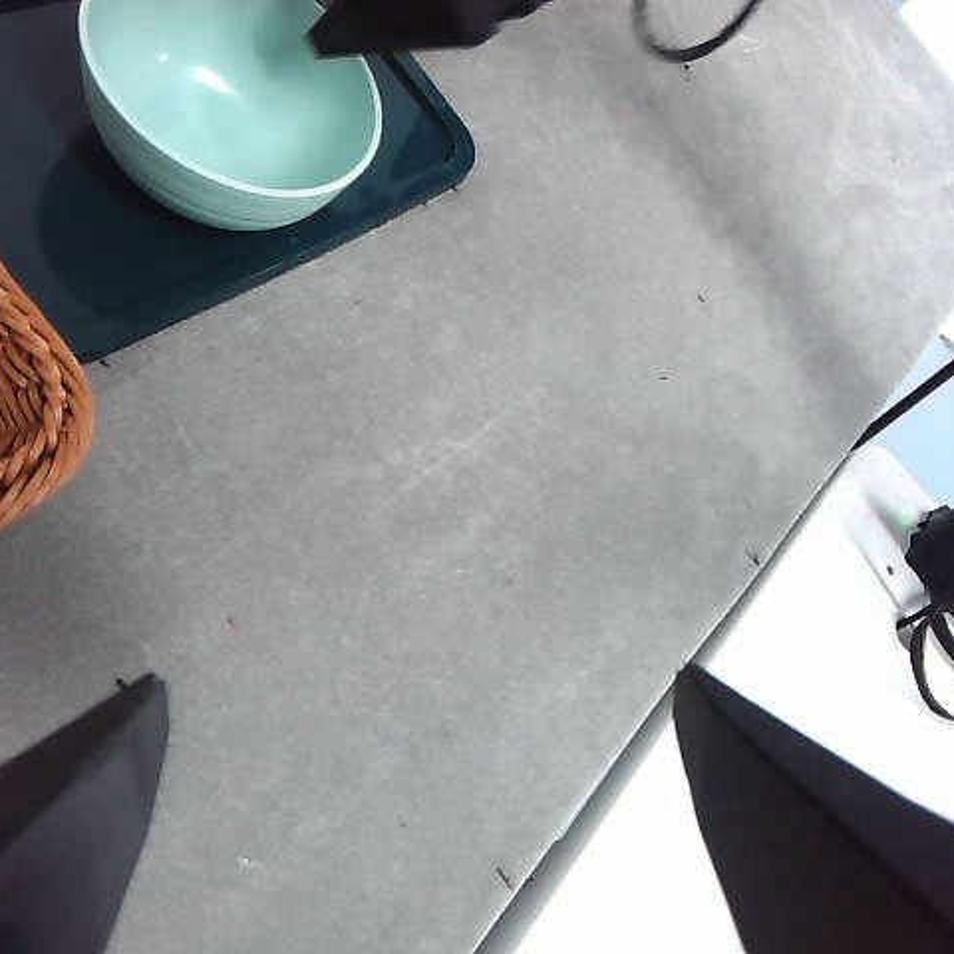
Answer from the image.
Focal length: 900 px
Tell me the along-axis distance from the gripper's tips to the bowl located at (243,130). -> 0.34 m.
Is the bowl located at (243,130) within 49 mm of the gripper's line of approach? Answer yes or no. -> No.
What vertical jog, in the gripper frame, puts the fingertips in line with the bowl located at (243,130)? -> 0.08 m up.
